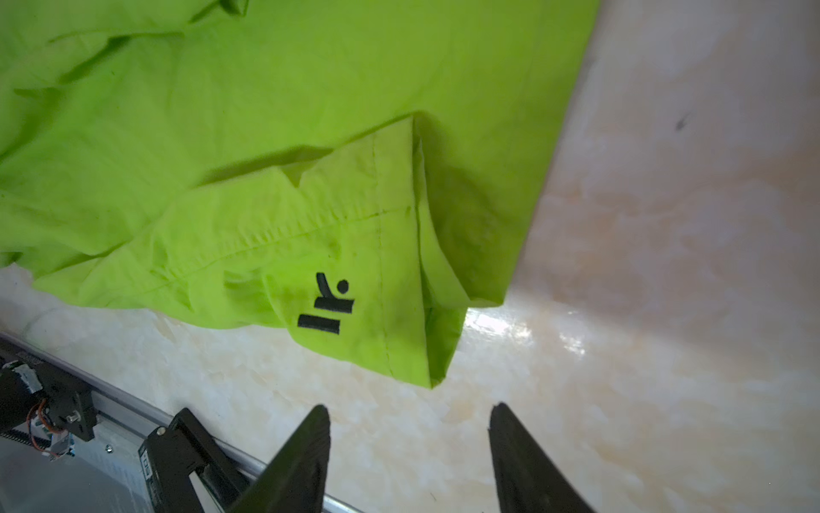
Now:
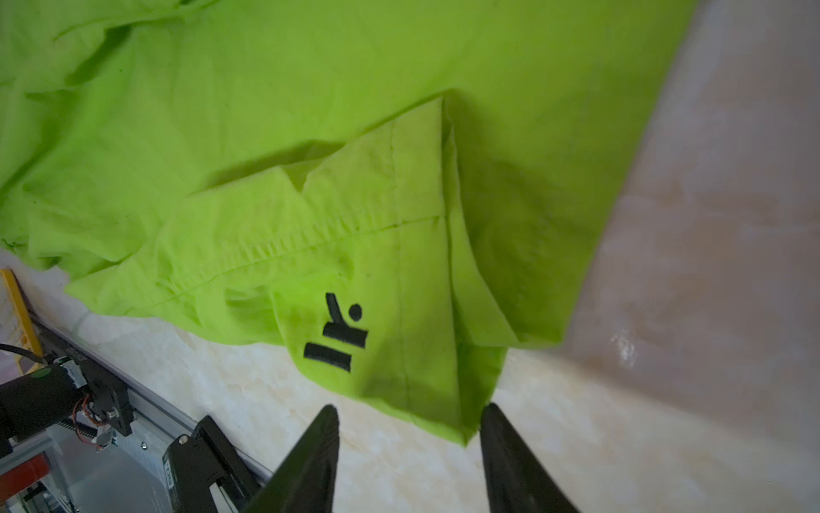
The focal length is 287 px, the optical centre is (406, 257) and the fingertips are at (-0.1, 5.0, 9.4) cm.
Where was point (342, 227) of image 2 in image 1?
[333, 217]
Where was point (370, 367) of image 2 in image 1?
[356, 328]
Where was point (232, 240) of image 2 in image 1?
[232, 229]
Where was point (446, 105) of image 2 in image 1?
[416, 123]
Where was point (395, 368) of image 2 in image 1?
[376, 328]
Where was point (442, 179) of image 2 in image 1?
[413, 179]
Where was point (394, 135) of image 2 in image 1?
[376, 144]
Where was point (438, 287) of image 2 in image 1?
[410, 261]
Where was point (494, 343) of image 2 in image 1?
[452, 304]
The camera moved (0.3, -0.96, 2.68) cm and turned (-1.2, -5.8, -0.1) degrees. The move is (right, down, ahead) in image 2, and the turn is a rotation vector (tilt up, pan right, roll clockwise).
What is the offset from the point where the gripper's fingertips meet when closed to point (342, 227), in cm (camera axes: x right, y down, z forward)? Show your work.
In image 1: (333, 217)
Lens distortion: small
Without the rotation = (333, 217) rotated by (1.2, 5.8, 0.1) degrees = (363, 212)
Shift in x = 363 - 342 = 21 px
Pixels from centre = 363 - 406 = -43 px
Depth = (focal length * move right - pixels from centre * move ahead) / shift = (287 * 0.3 - (-43) * 2.68) / 21 = (86.1 - (-115.24)) / 21 = 201.34 / 21 = 9.6 cm
Right of the camera = (x - centre x) * depth / focal length = (342 - 406) * 9.6 / 287 = -2.1 cm
Down from the camera = (y - centre y) * depth / focal length = (227 - 257) * 9.6 / 287 = -1.0 cm
Offset = (right, down, depth) - fingertips = (-2.1, -1.0, 9.6) - (-0.1, 5.0, 9.4) = (-2.0, -6.0, 0.2) cm
Between the fingers? no
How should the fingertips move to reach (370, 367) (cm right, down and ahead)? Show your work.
In image 1: (356, 328)
Lens distortion: small
Without the rotation = (356, 328) rotated by (1.2, 5.8, 0.1) degrees = (386, 321)
Shift in y = 321 - 367 = -46 px
Pixels from centre = 321 - 257 = 64 px
Depth = (focal length * move down - pixels from centre * move ahead) / shift = (287 * (-0.96) - 64 * 2.68) / (-46) = (-275.52 - 171.52) / (-46) = -447.04 / (-46) = 9.7 cm
Right of the camera ≈ -1.2 cm
Down from the camera ≈ 3.5 cm
Offset = (right, down, depth) - fingertips = (-1.2, 3.5, 9.7) - (-0.1, 5.0, 9.4) = (-1.1, -1.5, 0.3) cm
Between the fingers? maybe
